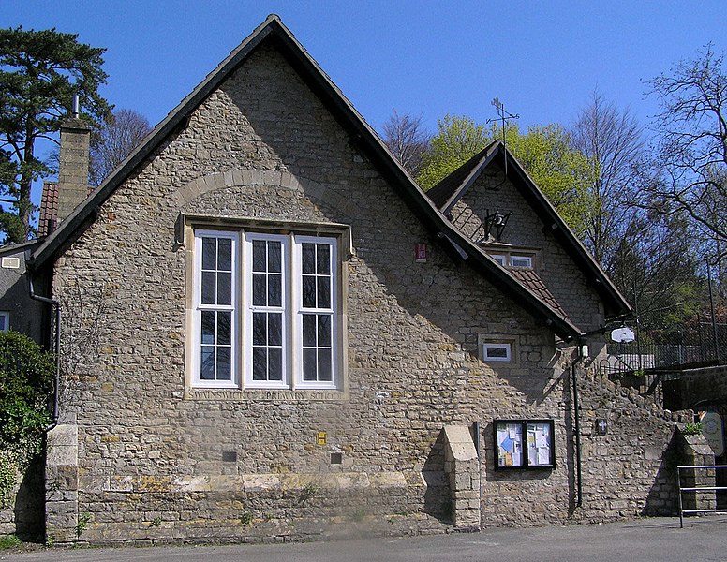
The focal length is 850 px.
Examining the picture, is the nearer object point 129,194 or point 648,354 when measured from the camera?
point 129,194

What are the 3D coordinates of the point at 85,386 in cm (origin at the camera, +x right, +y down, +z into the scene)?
(-450, 171, 1376)

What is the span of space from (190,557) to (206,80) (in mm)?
7943

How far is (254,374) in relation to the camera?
14.7 meters

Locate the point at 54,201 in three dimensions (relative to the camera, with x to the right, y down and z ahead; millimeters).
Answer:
(-7462, -1913, 20516)

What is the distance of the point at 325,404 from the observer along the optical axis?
48.9 feet

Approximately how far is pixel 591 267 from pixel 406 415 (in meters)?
8.55

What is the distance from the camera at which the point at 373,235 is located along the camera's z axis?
51.6 ft

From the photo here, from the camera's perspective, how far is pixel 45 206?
813 inches

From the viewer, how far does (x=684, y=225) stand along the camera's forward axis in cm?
3256

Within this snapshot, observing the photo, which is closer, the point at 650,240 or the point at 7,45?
the point at 7,45

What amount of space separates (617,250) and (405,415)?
27.5 m

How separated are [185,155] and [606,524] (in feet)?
33.8

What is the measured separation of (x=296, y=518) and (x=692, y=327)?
2366 centimetres

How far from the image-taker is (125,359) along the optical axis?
14.0m

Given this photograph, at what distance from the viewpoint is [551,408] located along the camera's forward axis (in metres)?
16.2

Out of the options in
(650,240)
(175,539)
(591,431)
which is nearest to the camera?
(175,539)

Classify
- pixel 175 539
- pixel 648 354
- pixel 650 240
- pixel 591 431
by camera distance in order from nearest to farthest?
pixel 175 539, pixel 591 431, pixel 648 354, pixel 650 240

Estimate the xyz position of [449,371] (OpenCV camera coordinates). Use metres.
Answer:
(1.58, 1.67, 15.68)

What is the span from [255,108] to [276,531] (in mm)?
7447

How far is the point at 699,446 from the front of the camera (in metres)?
16.7

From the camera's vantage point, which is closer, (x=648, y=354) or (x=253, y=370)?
(x=253, y=370)

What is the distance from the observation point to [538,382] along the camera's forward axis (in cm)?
1617
